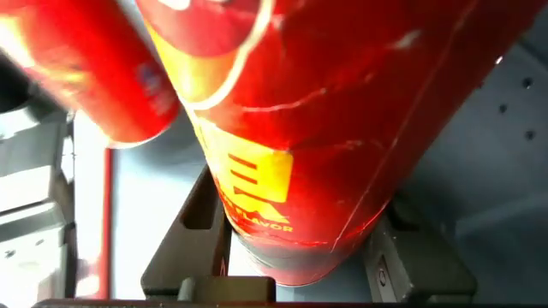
Point (x=350, y=293) vs point (x=484, y=96): is the first one nearer the camera? Write 1 for yes and 0 for no.
1
Okay, how far behind point (x=89, y=20) does point (x=101, y=111) sit? Report lengths in cm.
roughly 2.8 centimetres
distance from camera to point (x=468, y=255)? Report lengths in cm.
roughly 17.6 centimetres
camera to point (x=515, y=209) distance pls
Report lengths in cm.
roughly 18.2 centimetres
How far off is point (x=155, y=211) from whoever took this picture? Report lengths in cm.
roughly 20.9 centimetres
